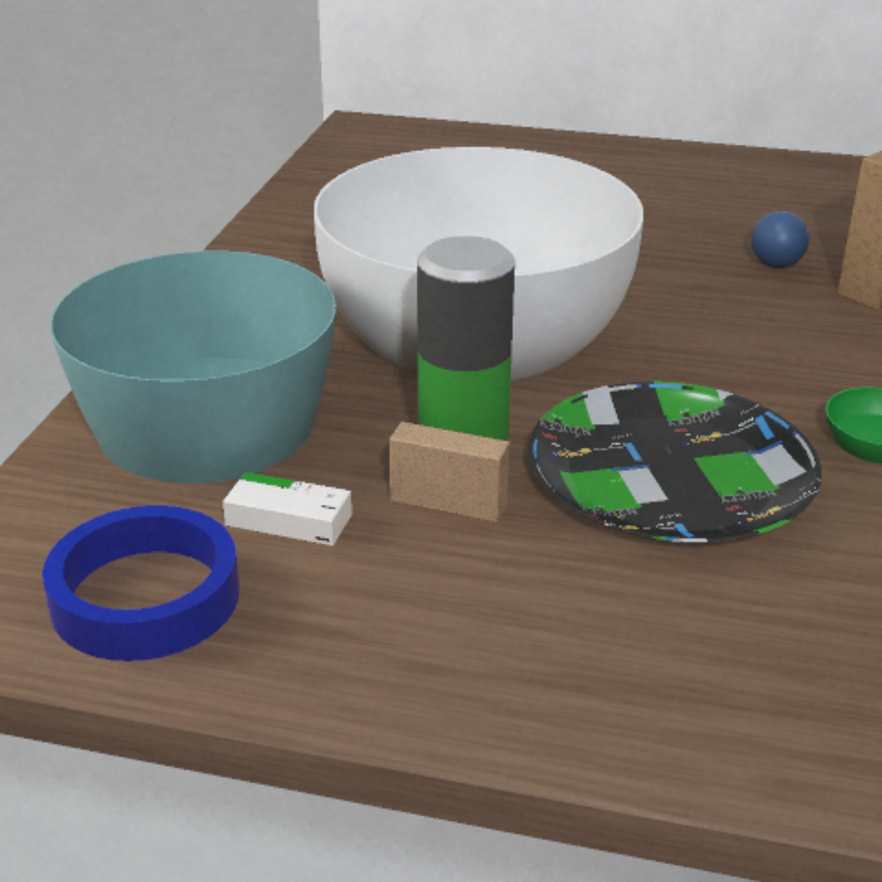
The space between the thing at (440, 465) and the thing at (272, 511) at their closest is 2.5 centimetres.
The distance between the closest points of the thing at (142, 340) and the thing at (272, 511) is 1.5 centimetres.
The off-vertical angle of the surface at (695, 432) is 90°.
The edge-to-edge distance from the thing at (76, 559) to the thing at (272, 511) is 2.2 centimetres.
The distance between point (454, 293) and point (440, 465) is 9.6 centimetres.
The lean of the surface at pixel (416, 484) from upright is 0°.
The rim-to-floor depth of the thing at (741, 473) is 1.1 centimetres.
